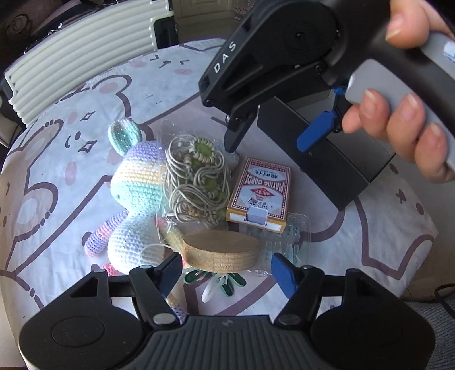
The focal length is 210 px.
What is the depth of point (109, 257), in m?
0.175
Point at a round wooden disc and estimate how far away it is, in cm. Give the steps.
Location: (213, 251)
Endpoints: (182, 249), (258, 254)
Size in pixels = sqrt((258 - 182)^2 + (254 - 249)^2) = 76 px
Actual size ≈ 5.5 cm
Distance = focal length * actual size / size in pixels = 210 * 5.5 / 76 = 15.2 cm
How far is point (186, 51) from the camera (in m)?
0.422
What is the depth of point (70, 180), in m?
0.262
